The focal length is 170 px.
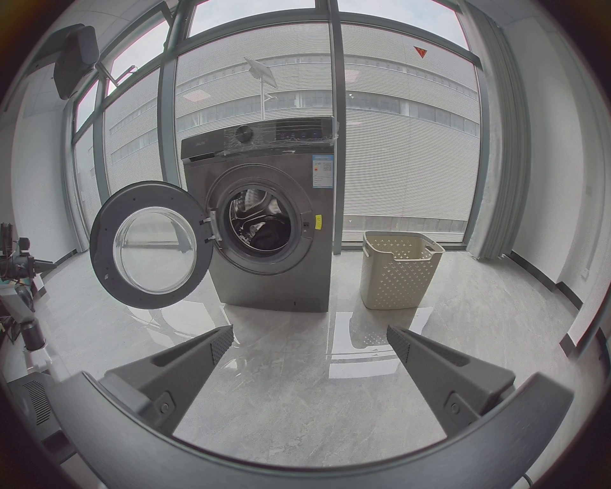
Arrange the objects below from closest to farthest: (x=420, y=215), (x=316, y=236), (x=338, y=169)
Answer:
(x=316, y=236) → (x=338, y=169) → (x=420, y=215)

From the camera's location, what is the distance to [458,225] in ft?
4.351

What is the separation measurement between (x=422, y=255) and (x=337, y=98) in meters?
1.123

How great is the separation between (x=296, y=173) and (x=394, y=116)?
109.0 centimetres

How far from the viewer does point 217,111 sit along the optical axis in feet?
3.329

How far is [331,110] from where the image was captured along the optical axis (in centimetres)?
101.5

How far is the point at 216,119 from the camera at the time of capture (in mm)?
1045

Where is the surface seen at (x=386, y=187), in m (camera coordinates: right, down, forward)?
(0.645, -0.457, 1.217)

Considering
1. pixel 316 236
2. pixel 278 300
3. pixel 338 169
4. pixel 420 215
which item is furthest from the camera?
pixel 420 215

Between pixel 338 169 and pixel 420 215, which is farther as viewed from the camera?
pixel 420 215

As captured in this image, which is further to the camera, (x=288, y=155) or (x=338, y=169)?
(x=338, y=169)

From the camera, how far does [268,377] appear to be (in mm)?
499

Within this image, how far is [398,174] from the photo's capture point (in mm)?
1161

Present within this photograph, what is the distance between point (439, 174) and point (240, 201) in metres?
1.564

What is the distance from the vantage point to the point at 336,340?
2.135 feet

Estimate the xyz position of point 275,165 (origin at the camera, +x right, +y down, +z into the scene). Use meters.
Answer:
(-0.102, -0.261, 0.510)

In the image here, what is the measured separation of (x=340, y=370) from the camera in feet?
1.715

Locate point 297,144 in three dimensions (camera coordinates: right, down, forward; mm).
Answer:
(-27, -313, 471)

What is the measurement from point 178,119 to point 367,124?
1.624 m

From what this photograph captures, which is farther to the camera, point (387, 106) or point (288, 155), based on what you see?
point (387, 106)

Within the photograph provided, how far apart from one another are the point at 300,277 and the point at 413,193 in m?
1.217

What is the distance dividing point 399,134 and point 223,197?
1.296 metres

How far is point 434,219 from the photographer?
1.324 m
